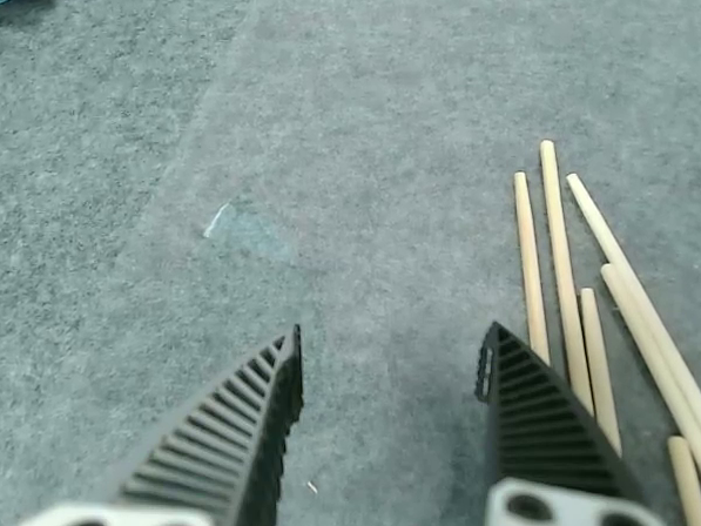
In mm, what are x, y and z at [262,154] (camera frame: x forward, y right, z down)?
(251, -42, -52)

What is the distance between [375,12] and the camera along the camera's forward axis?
28.7cm

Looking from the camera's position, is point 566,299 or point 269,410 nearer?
point 269,410

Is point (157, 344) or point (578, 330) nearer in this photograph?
point (578, 330)

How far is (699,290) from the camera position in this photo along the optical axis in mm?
193

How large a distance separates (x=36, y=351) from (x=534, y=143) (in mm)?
228

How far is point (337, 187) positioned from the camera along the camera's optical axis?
0.775ft

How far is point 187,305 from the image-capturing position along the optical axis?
219 millimetres

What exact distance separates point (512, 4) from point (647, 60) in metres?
0.073

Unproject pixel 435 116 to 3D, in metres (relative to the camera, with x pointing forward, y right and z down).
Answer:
(0.247, 0.039, -0.068)

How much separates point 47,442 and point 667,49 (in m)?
0.313

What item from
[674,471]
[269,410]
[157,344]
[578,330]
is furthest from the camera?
[157,344]

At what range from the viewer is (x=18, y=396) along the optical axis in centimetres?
21.0

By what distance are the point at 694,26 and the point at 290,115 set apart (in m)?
0.197

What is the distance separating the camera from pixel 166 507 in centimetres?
7.5

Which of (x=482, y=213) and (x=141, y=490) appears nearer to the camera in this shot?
(x=141, y=490)

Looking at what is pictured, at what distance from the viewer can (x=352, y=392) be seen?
193 millimetres

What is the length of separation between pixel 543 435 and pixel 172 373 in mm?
152

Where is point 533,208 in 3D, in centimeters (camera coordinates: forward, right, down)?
(21.8, 7.5, -2.2)

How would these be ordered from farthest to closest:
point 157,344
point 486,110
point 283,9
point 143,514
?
point 283,9
point 486,110
point 157,344
point 143,514

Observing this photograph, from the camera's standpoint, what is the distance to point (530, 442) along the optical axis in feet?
0.304

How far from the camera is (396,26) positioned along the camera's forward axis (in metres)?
0.279

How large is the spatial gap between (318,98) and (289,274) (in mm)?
98
